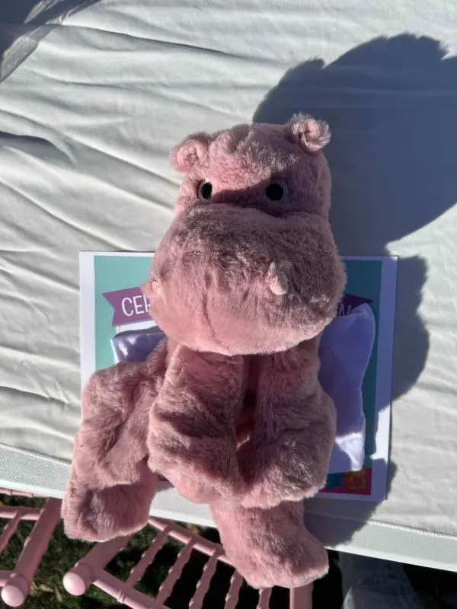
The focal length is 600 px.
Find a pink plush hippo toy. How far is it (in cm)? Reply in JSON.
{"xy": [226, 358], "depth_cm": 46.8}
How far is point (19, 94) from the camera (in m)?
0.656
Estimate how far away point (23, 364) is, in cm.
66.1
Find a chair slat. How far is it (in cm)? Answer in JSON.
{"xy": [174, 573], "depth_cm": 63.9}
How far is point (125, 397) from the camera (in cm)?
52.2
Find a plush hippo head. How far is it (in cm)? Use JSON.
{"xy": [250, 240], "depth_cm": 40.1}
